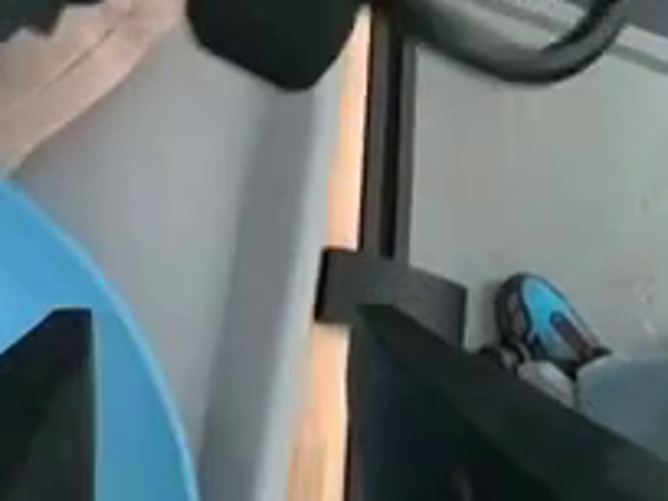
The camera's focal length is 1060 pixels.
<question>Find the depth of the spot at column 257, row 86.
[A] 58cm [B] 146cm [C] 92cm [D] 37cm</question>
<answer>D</answer>
<question>Is the spot at column 237, row 492 in front of the spot at column 558, row 433, as seen from the camera?
[A] Yes [B] No</question>
<answer>B</answer>
<question>How long would a straight line from the spot at column 558, row 433 to the spot at column 237, row 492 be?
[A] 11cm [B] 25cm [C] 16cm [D] 7cm</question>
<answer>B</answer>
